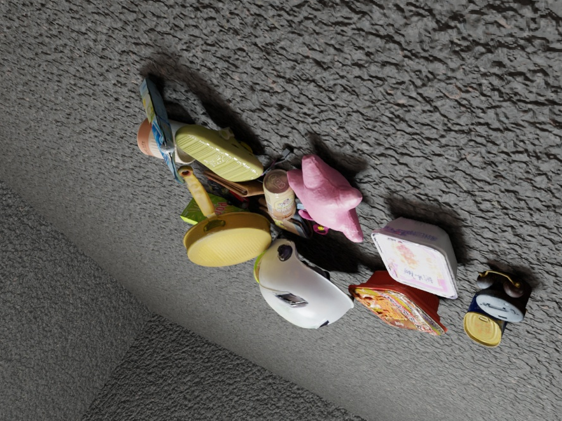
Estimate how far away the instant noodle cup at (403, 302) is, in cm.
123.9
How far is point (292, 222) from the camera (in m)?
1.25
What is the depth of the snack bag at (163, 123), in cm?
106.9
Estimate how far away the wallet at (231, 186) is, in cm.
118.3
